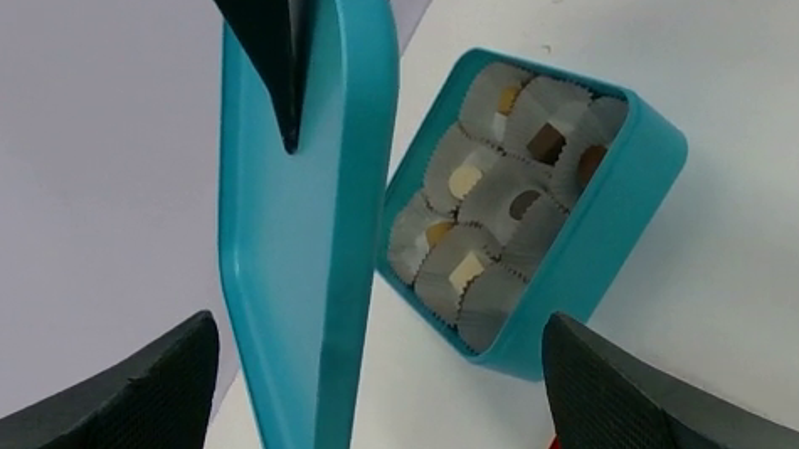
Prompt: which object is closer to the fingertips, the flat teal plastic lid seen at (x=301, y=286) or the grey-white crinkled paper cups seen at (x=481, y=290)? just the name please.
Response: flat teal plastic lid

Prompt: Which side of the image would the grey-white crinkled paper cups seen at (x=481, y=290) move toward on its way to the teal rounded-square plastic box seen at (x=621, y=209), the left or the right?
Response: right

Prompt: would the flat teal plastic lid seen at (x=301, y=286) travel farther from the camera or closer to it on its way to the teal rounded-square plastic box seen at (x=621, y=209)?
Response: farther

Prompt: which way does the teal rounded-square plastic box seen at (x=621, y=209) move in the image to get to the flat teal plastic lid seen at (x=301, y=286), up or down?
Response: down

